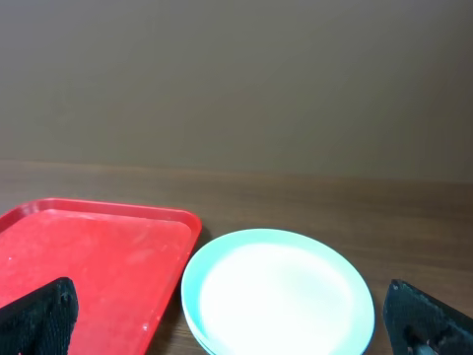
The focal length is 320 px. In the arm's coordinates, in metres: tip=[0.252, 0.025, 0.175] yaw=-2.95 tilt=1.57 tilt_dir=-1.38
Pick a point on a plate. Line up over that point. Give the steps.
Plate: at (276, 297)
Where the gripper would land: below the picture
Error right in the picture ~ 0.045 m
Error up in the picture ~ 0.173 m
Picture right, in the arm's axes = (cos(yaw), sin(yaw)) = (cos(-2.95), sin(-2.95)) = (-0.982, -0.190)
Picture up, in the arm's axes = (-sin(yaw), cos(yaw)) = (0.190, -0.982)
Move = error right * picture right + error up * picture up = 0.045 * (-0.982, -0.190) + 0.173 * (0.190, -0.982) = (-0.011, -0.178) m
Goal = tip + move = (0.252, 0.025) + (-0.011, -0.178) = (0.241, -0.153) m
Distance to move = sqrt((-0.011)**2 + (-0.178)**2) = 0.178 m
Lined up already (within 0.02 m)? 0.178 >= 0.02, so no
